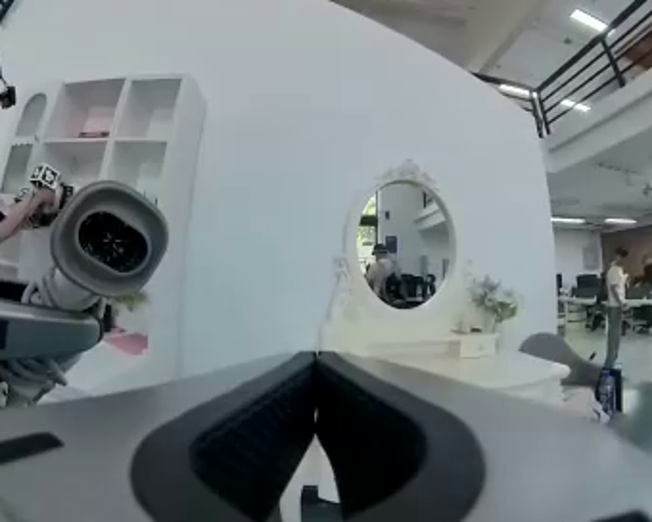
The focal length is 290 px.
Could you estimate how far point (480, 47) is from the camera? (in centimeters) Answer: about 377.0 centimeters
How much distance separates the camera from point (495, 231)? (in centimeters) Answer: about 126.0 centimeters
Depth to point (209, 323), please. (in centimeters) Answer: about 114.9 centimeters
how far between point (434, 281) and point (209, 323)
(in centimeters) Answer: about 95.9 centimeters
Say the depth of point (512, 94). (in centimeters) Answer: about 334.3 centimeters
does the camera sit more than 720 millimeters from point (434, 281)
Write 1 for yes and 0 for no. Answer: 1
